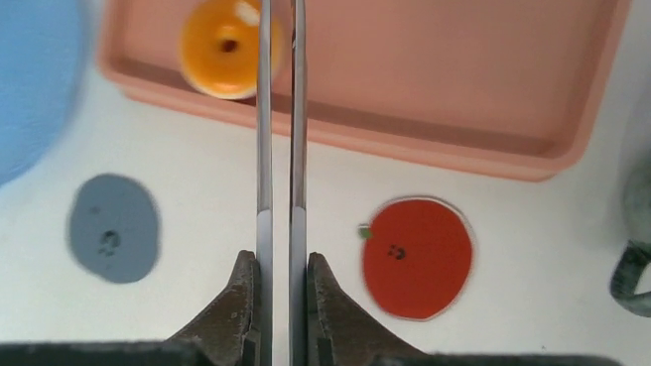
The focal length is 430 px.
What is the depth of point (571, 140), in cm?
25.8
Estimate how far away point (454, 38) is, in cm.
28.6
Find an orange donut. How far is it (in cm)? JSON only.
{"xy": [217, 43], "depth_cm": 27.7}
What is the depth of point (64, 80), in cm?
34.2
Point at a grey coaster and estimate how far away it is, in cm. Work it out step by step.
Position in the image: (112, 229)
Edge pixels: (113, 175), (113, 282)
Size in the image = 282 - 175 = 107 px
True size ≈ 8.7 cm
Depth = focal length * true size / size in the image = 430 * 8.7 / 107 = 35.0 cm
